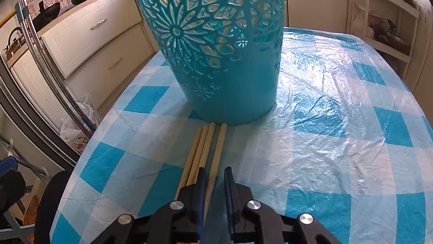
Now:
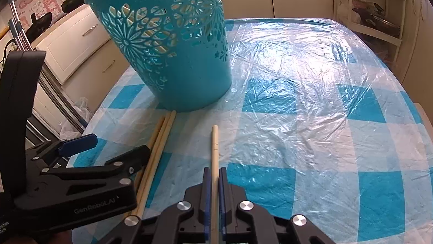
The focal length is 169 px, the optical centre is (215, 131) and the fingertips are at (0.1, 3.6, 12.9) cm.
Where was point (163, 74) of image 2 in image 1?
[216, 80]
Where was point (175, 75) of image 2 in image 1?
[229, 82]
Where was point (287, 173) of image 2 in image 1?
[344, 199]
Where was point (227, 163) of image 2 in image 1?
[288, 189]
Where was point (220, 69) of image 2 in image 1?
[274, 82]
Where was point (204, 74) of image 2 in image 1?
[261, 85]
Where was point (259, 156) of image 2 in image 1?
[318, 181]
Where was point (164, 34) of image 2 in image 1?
[233, 30]
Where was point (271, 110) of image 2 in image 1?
[322, 132]
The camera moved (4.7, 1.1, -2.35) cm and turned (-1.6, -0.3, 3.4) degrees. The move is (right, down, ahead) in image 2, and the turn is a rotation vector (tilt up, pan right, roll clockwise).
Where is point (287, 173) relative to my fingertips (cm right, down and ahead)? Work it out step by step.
Same point in image 1: (344, 199)
Lens distortion: too large to triangulate
Estimated depth ≈ 11.8 cm
Right of the camera ≈ 5.5 cm
Down from the camera ≈ 3.2 cm
From the fingertips = (right, down, depth) - fingertips = (5.5, 3.2, 11.8) - (0.1, 3.6, 12.9) = (5.4, -0.4, -1.1) cm
Between the fingers? no
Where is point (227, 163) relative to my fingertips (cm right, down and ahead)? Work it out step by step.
Same point in image 1: (288, 189)
Lens distortion: too large to triangulate
Estimated depth ≈ 13.6 cm
Right of the camera = (x - centre x) * depth / focal length = (227 - 215) * 13.6 / 169 = 1.0 cm
Down from the camera = (y - centre y) * depth / focal length = (163 - 131) * 13.6 / 169 = 2.6 cm
From the fingertips = (right, down, depth) - fingertips = (1.0, 2.6, 13.6) - (0.1, 3.6, 12.9) = (0.9, -1.0, 0.7) cm
Between the fingers? maybe
